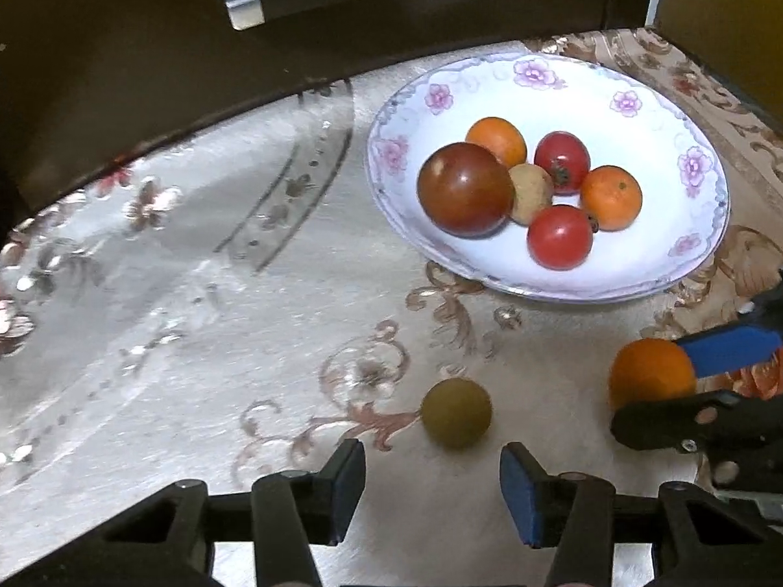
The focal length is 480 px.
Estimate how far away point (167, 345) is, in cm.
20.1
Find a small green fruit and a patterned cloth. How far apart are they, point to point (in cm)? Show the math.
Small green fruit: at (456, 412), depth ~ 16.9 cm
Patterned cloth: at (169, 305), depth ~ 21.2 cm
Difference in the image plane ~ 14.4 cm
Depth difference = 21.2 - 16.9 = 4.3 cm
Straight-line distance = sqrt(difference in the image plane**2 + depth difference**2) = sqrt(14.4**2 + 4.3**2) = 15.0 cm
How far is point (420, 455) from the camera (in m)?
0.179
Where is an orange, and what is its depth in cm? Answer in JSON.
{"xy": [650, 373], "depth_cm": 14.6}
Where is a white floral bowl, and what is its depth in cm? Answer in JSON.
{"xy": [698, 240], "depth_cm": 18.8}
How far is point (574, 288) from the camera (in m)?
0.190
